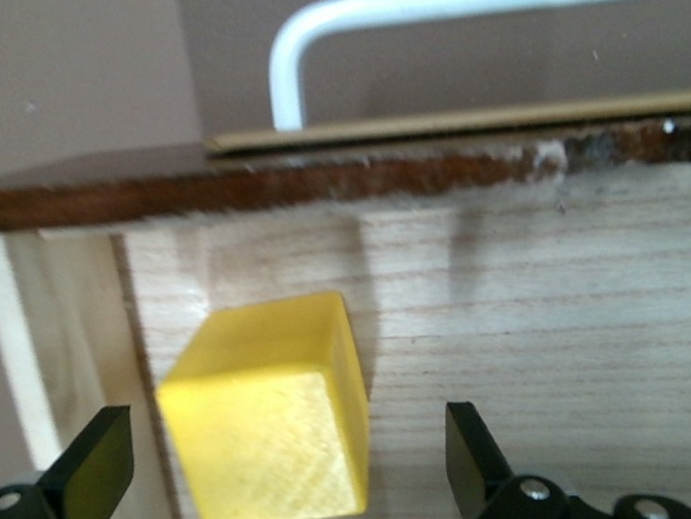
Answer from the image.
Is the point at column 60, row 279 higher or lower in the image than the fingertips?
In the image, the point at column 60, row 279 appears higher than the fingertips.

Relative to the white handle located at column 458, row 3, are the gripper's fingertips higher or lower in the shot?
In the shot, the gripper's fingertips appear lower than the white handle located at column 458, row 3.

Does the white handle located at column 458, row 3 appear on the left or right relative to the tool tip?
Right.

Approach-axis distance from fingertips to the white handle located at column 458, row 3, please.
9.8 cm along the approach axis.

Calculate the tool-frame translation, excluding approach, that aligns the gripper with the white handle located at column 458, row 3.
Go 7.3 cm right and 14.8 cm up.

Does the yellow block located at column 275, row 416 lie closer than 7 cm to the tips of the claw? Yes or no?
Yes.

